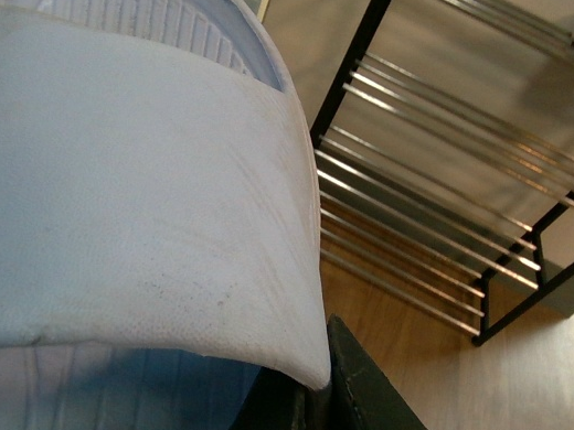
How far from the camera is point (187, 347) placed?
6.0 cm

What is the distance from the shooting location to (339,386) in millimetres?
72

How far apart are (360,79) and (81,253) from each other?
2.105 feet

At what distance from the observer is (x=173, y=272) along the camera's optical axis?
0.062 meters

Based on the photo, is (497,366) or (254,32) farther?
(497,366)

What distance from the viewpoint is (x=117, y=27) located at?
0.327ft

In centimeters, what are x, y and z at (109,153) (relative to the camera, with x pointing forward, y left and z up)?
(6.9, 2.8, 1.0)

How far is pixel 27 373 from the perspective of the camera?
0.332 feet

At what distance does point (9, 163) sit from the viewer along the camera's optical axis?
0.220 ft

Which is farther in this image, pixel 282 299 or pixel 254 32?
pixel 254 32

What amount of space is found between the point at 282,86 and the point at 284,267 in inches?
2.04

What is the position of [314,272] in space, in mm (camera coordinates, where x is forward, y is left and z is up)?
(85, -5, -11)

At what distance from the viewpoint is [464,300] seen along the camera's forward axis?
2.745 ft

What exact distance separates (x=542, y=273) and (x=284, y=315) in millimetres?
767

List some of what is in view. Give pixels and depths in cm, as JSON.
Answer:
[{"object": "pale-blue open-toe rubber slide", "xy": [114, 193], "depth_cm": 6.5}]

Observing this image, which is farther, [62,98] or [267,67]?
[267,67]

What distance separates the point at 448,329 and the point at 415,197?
0.249 metres

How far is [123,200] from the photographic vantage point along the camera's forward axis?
65 millimetres
